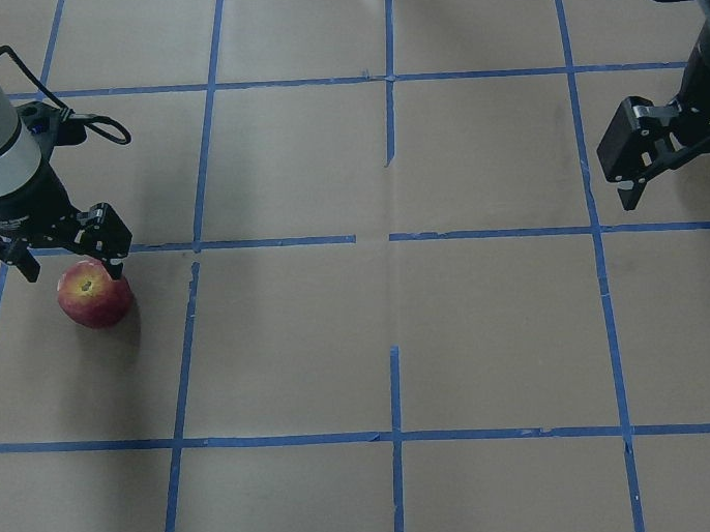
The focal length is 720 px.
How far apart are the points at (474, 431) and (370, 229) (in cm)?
27.2
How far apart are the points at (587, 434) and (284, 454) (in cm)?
32.7
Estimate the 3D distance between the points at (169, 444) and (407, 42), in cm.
60.6
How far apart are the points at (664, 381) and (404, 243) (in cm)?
33.3
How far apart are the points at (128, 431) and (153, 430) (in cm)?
2.8
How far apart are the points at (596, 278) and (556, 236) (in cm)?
6.9
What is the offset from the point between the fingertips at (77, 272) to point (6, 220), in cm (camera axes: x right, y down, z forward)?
-0.7, -5.1, -13.5
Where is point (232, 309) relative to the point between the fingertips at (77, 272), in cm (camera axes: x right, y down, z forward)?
15.2, 4.7, 7.8
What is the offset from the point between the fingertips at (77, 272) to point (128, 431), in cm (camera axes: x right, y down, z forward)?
4.9, 17.7, 2.1
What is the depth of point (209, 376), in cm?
82.7
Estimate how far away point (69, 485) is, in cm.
77.9
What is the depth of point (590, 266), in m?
0.858
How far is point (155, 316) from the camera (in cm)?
86.2
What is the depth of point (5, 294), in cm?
87.9
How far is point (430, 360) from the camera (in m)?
0.818
